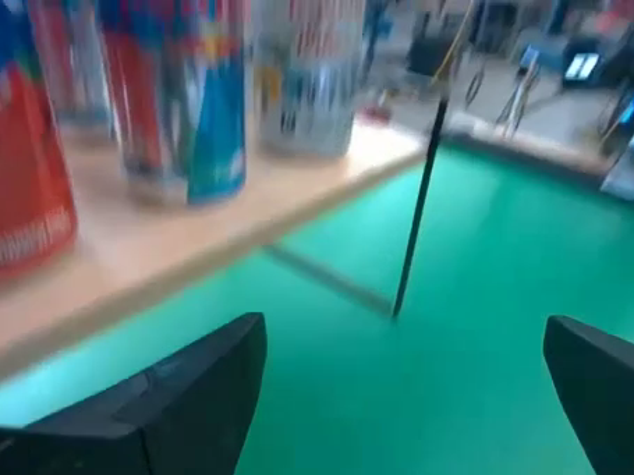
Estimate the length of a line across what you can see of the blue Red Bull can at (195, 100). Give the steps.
True span ~ 4.9 cm
Endpoints: (113, 103), (242, 99)
Span in the image = sqrt((242 - 113)**2 + (103 - 99)**2) = 129 px
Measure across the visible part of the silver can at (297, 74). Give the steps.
True span ~ 5.3 cm
Endpoints: (256, 71), (358, 79)
Span in the image = sqrt((358 - 256)**2 + (79 - 71)**2) = 102 px
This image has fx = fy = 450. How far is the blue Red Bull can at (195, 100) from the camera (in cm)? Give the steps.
Distance = focal length * true span / span in the image = 450 * 4.9 / 129 = 17.1 cm
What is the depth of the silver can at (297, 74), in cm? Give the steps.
Distance = focal length * true span / span in the image = 450 * 5.3 / 102 = 23.4 cm
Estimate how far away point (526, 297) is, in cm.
41.4
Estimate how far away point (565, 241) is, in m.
0.513
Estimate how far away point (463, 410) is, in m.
0.299
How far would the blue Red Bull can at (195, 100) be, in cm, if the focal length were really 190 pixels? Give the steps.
Distance = focal length * true span / span in the image = 190 * 4.9 / 129 = 7.2 cm
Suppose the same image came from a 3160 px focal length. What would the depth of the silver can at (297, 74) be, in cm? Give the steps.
Distance = focal length * true span / span in the image = 3160 * 5.3 / 102 = 164.2 cm
